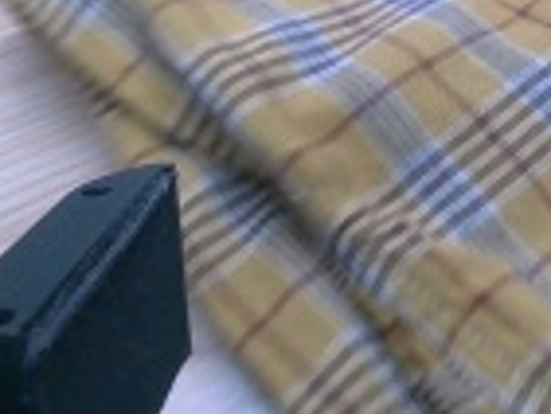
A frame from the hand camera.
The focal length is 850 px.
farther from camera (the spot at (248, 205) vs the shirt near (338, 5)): the shirt near (338, 5)
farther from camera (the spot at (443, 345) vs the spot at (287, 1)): the spot at (287, 1)
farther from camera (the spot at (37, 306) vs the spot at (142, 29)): the spot at (142, 29)
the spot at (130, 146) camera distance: 18.8 centimeters
